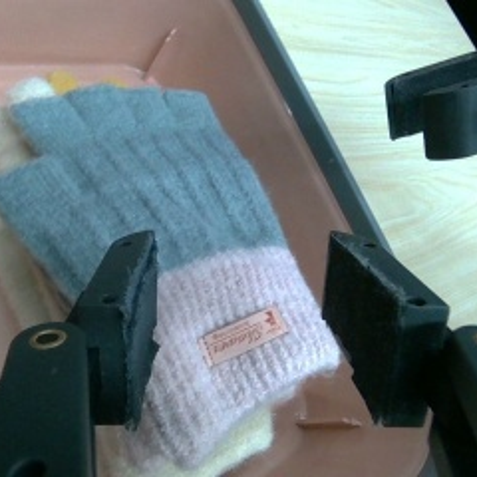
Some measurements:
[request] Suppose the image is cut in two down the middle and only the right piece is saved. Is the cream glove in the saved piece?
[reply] no
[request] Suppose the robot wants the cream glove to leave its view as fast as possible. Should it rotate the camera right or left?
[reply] right
